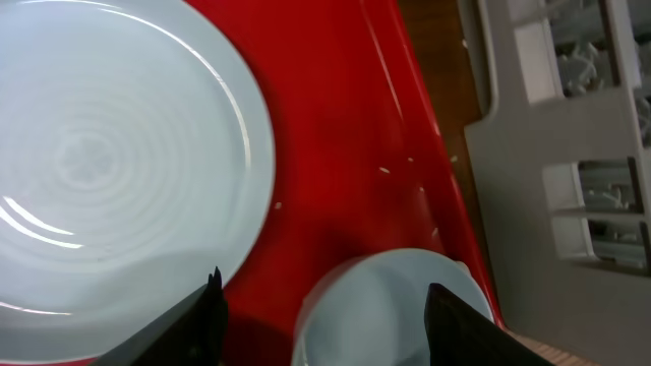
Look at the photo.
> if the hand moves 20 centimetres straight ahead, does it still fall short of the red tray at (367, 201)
No
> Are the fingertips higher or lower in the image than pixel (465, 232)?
Lower
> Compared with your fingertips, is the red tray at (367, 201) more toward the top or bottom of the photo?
Top
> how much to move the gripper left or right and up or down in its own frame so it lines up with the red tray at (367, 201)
2.8 centimetres to the right, then 3.3 centimetres down
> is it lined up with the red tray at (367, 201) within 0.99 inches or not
No
